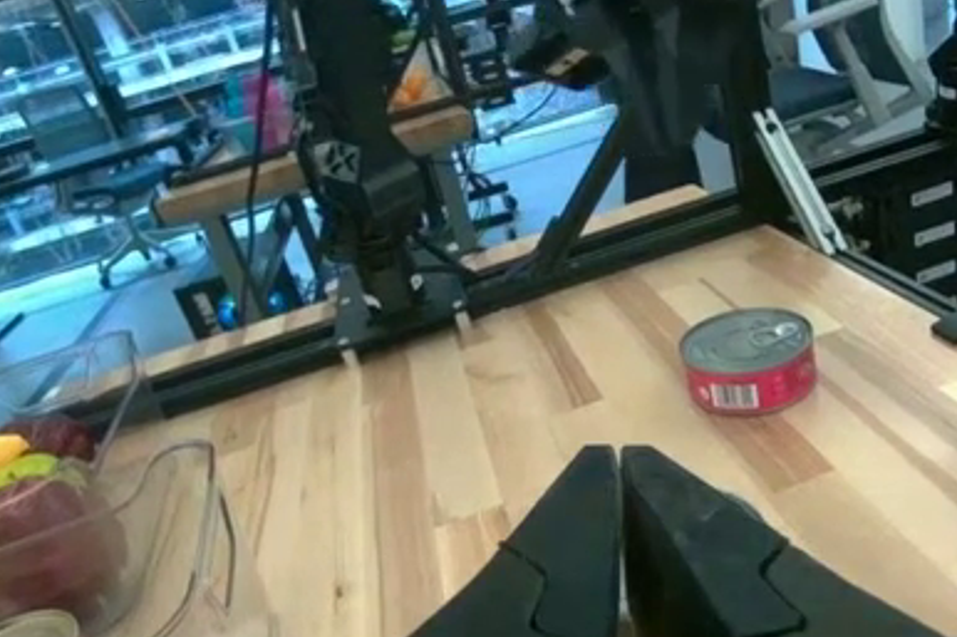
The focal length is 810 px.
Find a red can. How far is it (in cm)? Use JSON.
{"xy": [747, 348], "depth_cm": 50.6}
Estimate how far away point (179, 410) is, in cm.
73.0
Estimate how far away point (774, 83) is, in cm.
236.9
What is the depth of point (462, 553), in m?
0.450
